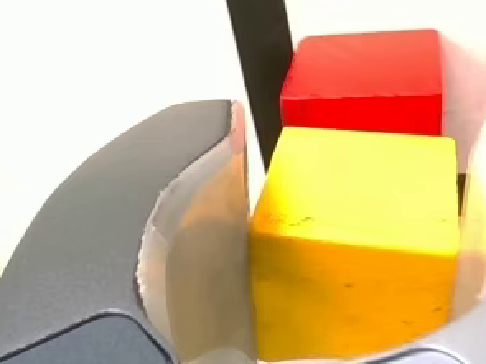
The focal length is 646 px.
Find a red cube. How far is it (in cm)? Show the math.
Position in the image: (365, 79)
Edges: (284, 82), (445, 82)
Apparent size = 445 − 284 = 161 px
Actual size ≈ 4.1 cm
Depth = focal length × actual size / apparent size = 646 × 4.1 / 161 = 16.5 cm
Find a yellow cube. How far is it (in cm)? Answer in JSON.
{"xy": [358, 243], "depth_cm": 11.5}
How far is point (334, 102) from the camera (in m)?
0.160
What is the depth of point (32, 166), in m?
0.250
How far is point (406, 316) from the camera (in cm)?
12.0
